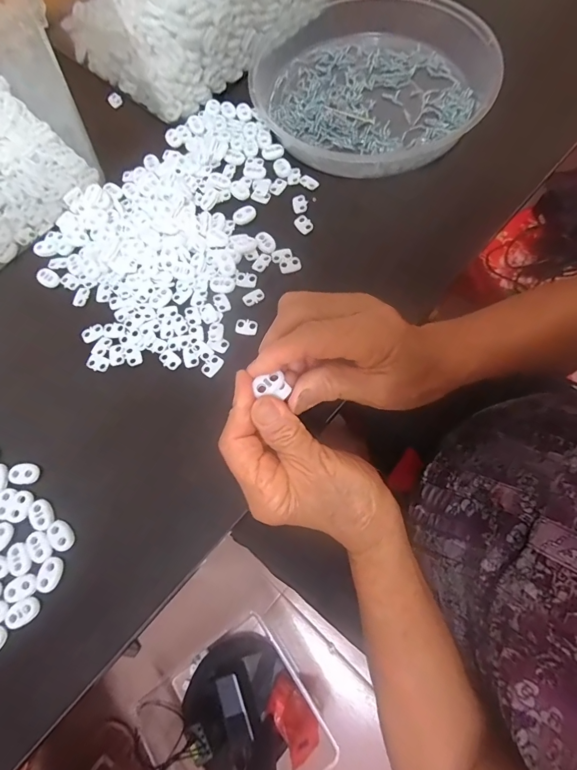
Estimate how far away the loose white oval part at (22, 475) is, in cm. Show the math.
Endpoints: (8, 474), (40, 474)
Physical size ≈ 2.5 cm
Size in pixels = 40 − 8 = 32 px
Focal length ≈ 390 px
Depth = focal length × physical size ÷ size in pixels = 390 × 2.5 ÷ 32 = 30.5 cm
